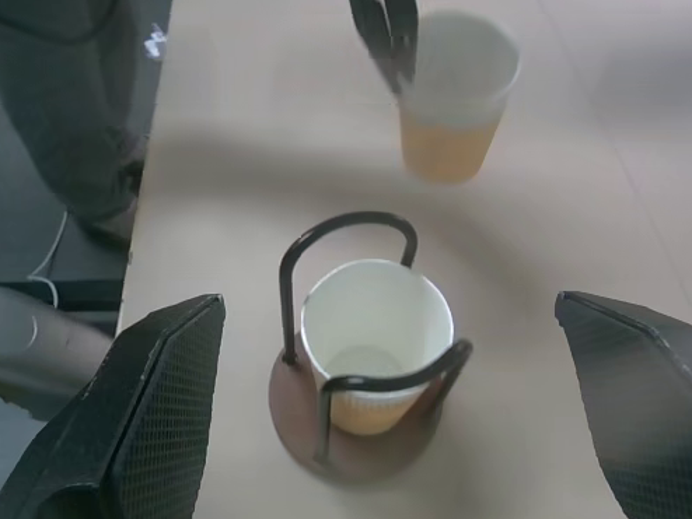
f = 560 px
> What depth would a depth sensor at the camera report for pixel <657, 169> in centimeters?
46.1 cm
> How far away from the viewer does pixel <594, 98> sit in centimeters?
50.5 cm
> Estimate depth: pixel <667, 276>. [centimeters]
40.2 cm
> What depth does the camera see pixel <203, 10> at in centimeters?
53.6 cm
> What is the distance between the camera and pixel <412, 6> in centimeters?
27.6 cm
> Where along the depth axis is pixel <144, 230>, counting from the camera in centimeters?
39.3 cm
> Pixel <224, 46> is how far from the camera in centimeters?
50.9 cm
